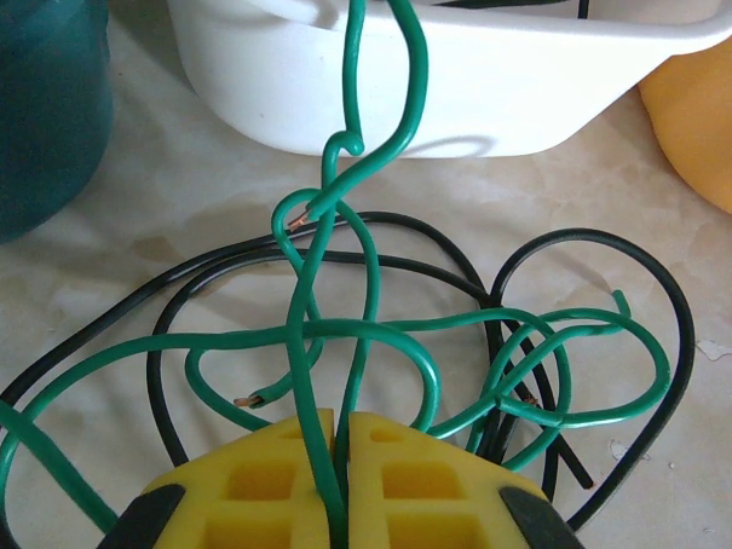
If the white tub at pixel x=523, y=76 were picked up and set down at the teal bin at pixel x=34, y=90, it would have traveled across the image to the left.
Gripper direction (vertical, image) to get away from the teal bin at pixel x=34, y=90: down.
